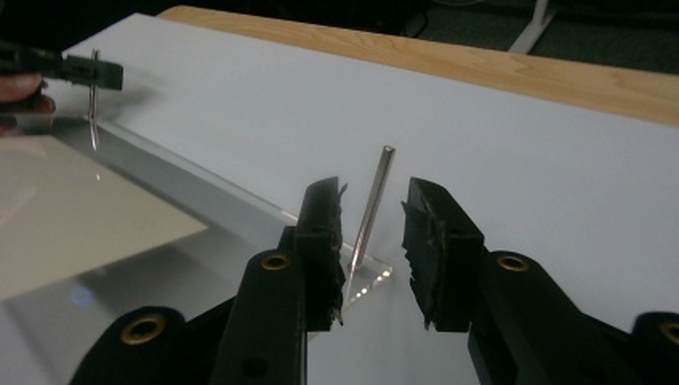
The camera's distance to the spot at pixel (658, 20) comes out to 1371 mm.
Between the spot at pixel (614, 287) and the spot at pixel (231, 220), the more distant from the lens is the spot at pixel (231, 220).
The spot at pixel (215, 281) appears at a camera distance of 205 mm.
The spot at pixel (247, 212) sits 236 mm from the camera.
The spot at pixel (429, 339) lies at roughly 164 mm from the camera.
